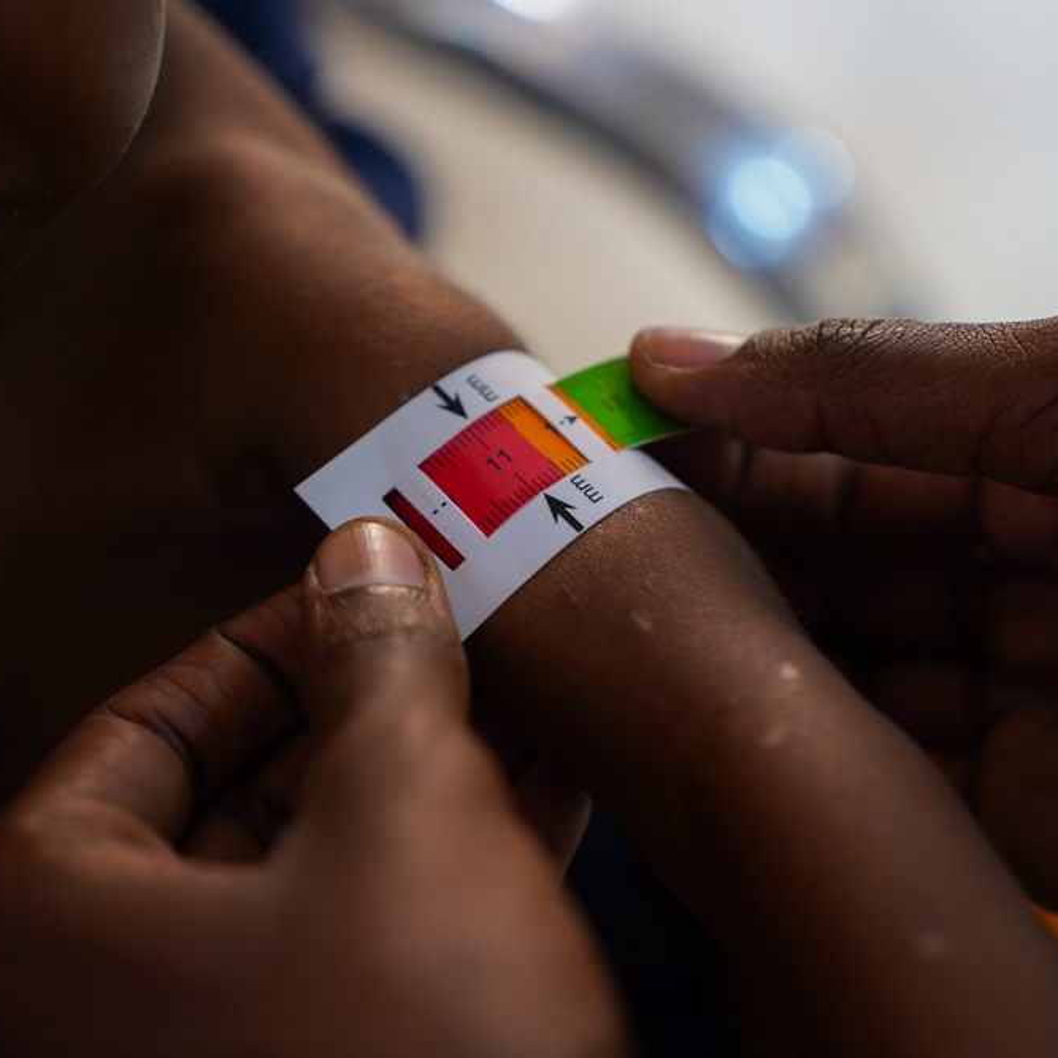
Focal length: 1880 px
[request] Of the two, the point at (950, 505) and the point at (949, 870), which one is farther back?
(A) the point at (949, 870) (B) the point at (950, 505)
[reply] (B)
[request] Does the gap between the lens and the muac measuring tape near (500, 470) exceed 52 centimetres?
(A) Yes (B) No
[reply] (B)
[request] Estimate the extra distance from the camera to the point at (18, 384) compared with the point at (400, 592).
(A) 2.9 centimetres (B) 6.4 centimetres (C) 9.4 centimetres (D) 4.3 centimetres
[reply] (B)
[request] how far apart the point at (400, 592) and the muac measuring tape near (500, 470)
(A) 8.0 centimetres (B) 5.0 centimetres (C) 1.9 centimetres (D) 3.1 centimetres
[reply] (D)
